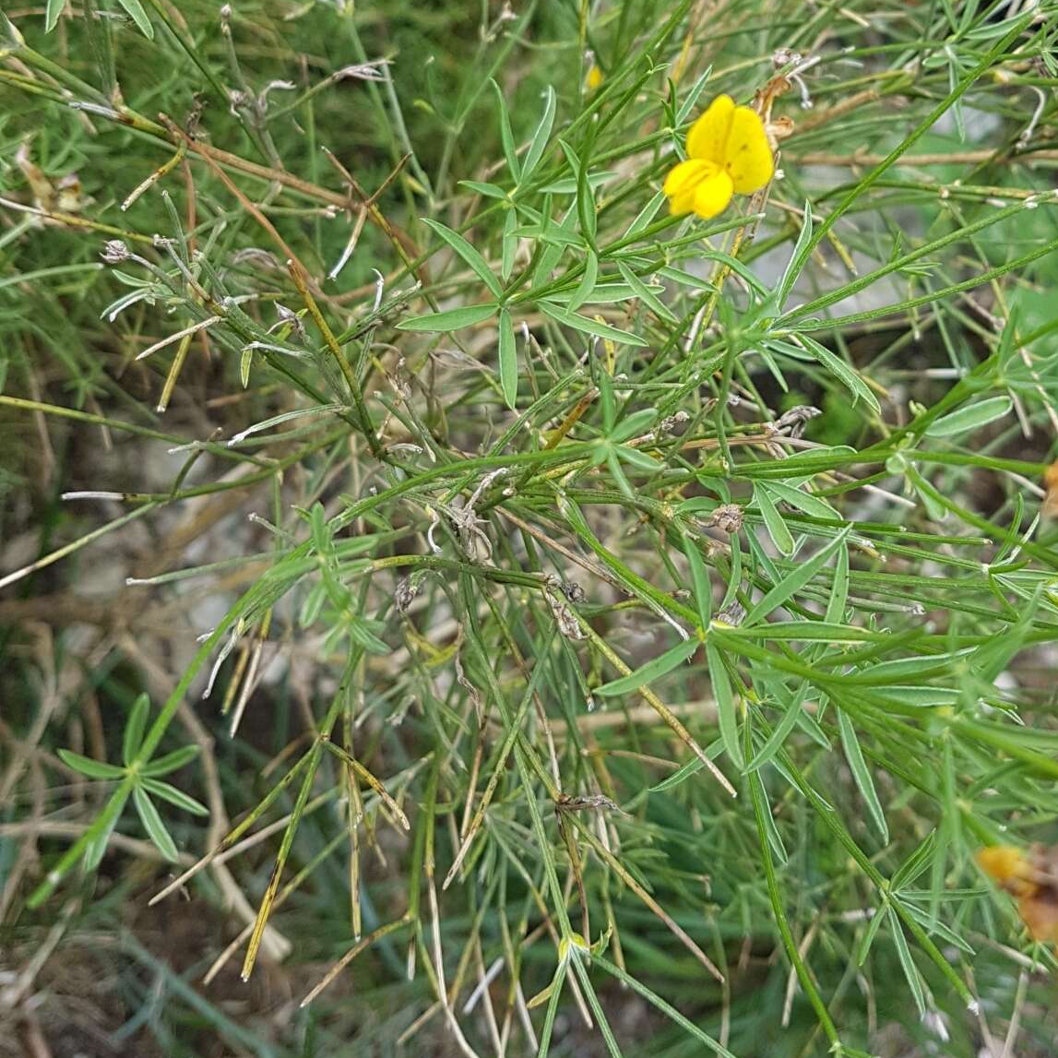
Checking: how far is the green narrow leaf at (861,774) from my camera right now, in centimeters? Around 27.9 centimeters
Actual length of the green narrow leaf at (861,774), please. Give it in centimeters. Around 2.4 centimeters
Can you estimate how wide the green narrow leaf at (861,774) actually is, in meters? Around 0.003 meters
